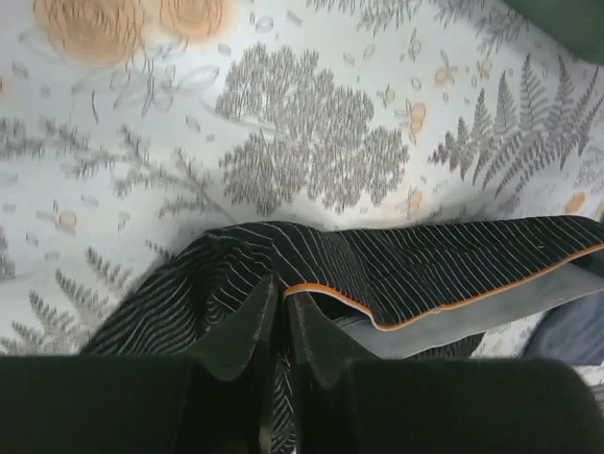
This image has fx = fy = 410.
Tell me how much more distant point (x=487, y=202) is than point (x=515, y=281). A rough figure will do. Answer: Around 63 millimetres
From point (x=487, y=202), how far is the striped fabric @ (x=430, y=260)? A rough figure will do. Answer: Around 85 millimetres
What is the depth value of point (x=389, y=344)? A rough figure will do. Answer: Around 222 millimetres
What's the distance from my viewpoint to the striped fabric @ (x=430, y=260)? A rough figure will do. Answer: Around 269 millimetres
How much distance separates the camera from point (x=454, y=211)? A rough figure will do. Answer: Around 305 millimetres
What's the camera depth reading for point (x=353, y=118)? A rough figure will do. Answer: Around 233 millimetres
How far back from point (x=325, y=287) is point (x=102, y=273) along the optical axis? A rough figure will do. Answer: Around 47 millimetres
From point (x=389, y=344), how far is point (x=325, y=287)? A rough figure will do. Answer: Around 77 millimetres
